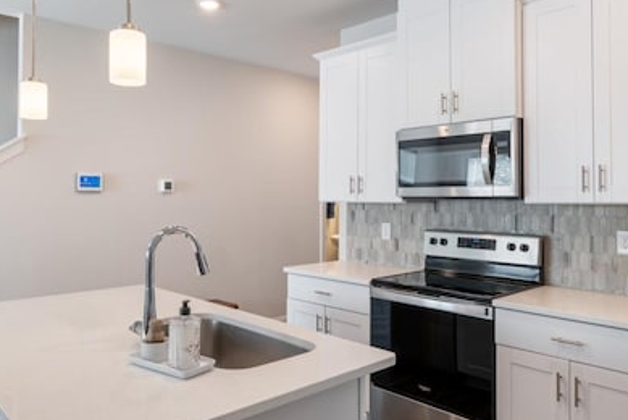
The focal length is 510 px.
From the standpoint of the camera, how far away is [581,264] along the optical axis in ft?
8.74

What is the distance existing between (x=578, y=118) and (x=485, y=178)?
0.51 m

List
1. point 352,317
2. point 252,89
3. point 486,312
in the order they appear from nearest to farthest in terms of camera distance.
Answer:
point 486,312 < point 352,317 < point 252,89

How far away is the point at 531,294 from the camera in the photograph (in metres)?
2.51

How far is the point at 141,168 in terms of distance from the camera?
13.4 ft

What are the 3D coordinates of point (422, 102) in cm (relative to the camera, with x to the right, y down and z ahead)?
(63, -62, 299)

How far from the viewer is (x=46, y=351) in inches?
63.5

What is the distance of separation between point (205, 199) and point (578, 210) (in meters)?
2.96

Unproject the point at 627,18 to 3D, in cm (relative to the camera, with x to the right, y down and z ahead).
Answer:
(137, -84, 227)

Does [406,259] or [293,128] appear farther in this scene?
[293,128]

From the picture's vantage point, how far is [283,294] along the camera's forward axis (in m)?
5.11

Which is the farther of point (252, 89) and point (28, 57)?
point (252, 89)

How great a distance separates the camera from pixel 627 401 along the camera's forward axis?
203cm

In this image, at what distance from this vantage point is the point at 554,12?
2.51m

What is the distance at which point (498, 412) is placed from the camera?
2.42 metres

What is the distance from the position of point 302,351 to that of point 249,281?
125 inches

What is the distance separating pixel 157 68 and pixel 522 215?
303cm

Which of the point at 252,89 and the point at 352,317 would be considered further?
the point at 252,89

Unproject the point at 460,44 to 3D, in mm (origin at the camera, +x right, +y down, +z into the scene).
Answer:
(798, -903, 2805)

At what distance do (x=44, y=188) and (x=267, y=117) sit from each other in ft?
7.07

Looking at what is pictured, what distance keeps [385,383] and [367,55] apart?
2.05 m

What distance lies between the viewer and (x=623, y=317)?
6.81ft

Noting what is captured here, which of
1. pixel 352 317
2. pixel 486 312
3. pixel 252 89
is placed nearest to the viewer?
pixel 486 312
